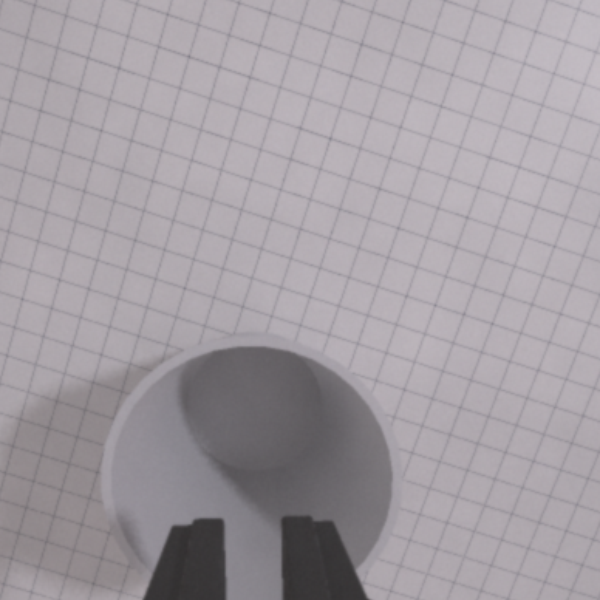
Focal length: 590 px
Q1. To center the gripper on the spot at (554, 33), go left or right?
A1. Right.

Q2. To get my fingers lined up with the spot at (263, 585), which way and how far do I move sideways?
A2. 0.4 cm to the right.

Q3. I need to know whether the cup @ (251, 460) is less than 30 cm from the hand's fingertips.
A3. Yes.

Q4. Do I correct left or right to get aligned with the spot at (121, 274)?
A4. Left.

